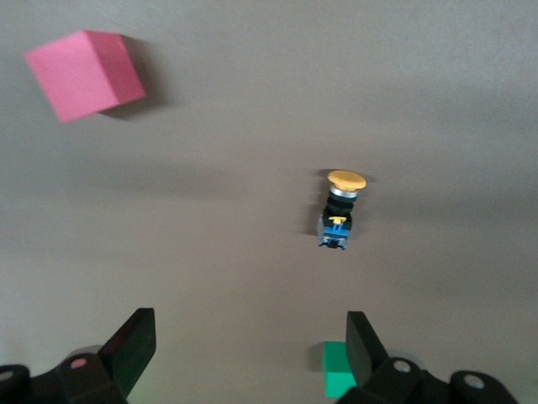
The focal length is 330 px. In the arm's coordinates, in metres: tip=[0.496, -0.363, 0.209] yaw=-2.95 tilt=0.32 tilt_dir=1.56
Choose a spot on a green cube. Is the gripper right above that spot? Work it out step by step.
Green cube: pixel (339, 378)
Where the gripper would land: (274, 185)
Error right in the image ≈ 0.081 m
Error up in the image ≈ -0.248 m
Image right, in the arm's axes = (cos(yaw), sin(yaw)) = (cos(-2.95), sin(-2.95)) = (-0.982, -0.190)
Image up, in the arm's axes = (-sin(yaw), cos(yaw)) = (0.190, -0.982)
Move = error right × image right + error up × image up = 0.081 × (-0.982, -0.190) + (-0.248) × (0.190, -0.982) = (-0.127, 0.228) m
Goal = tip + move = (0.496, -0.363) + (-0.127, 0.228) = (0.369, -0.135) m
Distance to move = √((-0.127)² + 0.228²) = 0.261 m
Lined up (within 0.02 m)? 0.261 ≥ 0.02, so no
